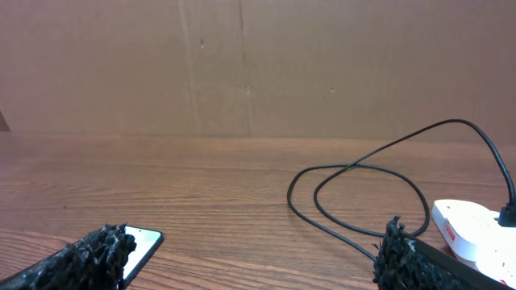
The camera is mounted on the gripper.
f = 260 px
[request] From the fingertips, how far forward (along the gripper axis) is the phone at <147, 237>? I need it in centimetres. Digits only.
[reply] 19.4
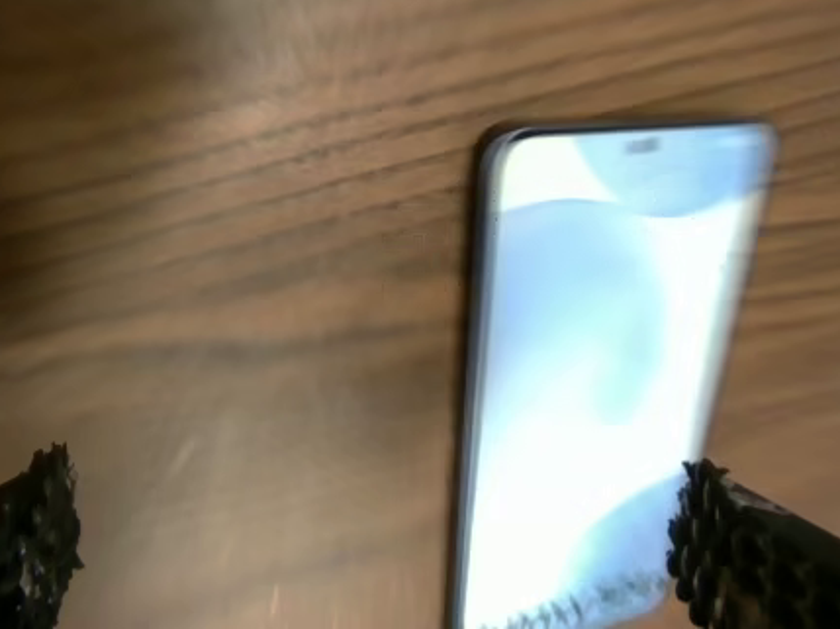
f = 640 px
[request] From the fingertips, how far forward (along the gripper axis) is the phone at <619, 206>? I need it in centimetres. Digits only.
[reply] 6.3
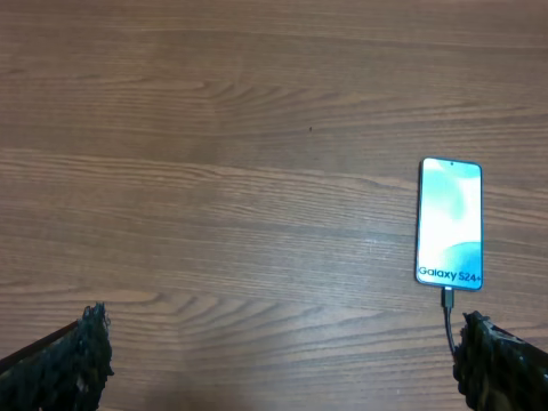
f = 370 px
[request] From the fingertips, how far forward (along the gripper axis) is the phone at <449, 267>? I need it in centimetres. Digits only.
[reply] 28.1
